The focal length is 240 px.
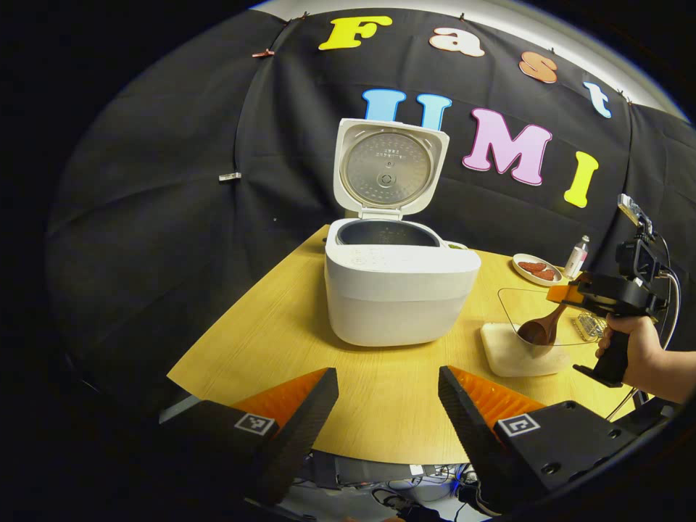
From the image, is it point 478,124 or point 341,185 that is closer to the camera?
point 341,185

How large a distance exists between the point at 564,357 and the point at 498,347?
18.4 cm

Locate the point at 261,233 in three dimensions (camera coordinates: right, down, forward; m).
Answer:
(-0.399, -0.143, 1.001)

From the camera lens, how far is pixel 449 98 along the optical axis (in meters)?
0.62

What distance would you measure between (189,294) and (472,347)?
0.96 metres

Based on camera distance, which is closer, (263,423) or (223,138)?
(263,423)

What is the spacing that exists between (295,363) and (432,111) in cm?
99.2

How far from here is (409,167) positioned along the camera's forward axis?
484mm

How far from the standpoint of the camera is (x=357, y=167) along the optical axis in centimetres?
49.0

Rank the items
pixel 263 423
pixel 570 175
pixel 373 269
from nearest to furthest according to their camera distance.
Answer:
1. pixel 263 423
2. pixel 373 269
3. pixel 570 175

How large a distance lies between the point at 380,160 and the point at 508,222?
2.174 ft

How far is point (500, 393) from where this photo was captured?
84 mm

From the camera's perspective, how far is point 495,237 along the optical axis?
0.82 m

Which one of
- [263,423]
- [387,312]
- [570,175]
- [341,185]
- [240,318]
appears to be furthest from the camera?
[570,175]

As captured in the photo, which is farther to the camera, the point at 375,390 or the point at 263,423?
the point at 375,390

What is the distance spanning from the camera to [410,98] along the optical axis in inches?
26.21

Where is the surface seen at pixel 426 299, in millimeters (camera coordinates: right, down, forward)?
(111, 62, 311)

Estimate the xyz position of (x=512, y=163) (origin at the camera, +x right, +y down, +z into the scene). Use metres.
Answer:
(0.626, -0.452, 0.665)

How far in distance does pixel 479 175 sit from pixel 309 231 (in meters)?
0.76

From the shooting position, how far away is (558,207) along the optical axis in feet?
2.18

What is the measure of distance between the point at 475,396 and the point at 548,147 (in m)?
1.08

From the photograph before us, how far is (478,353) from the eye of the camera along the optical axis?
0.35 meters

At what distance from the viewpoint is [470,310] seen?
0.48 metres
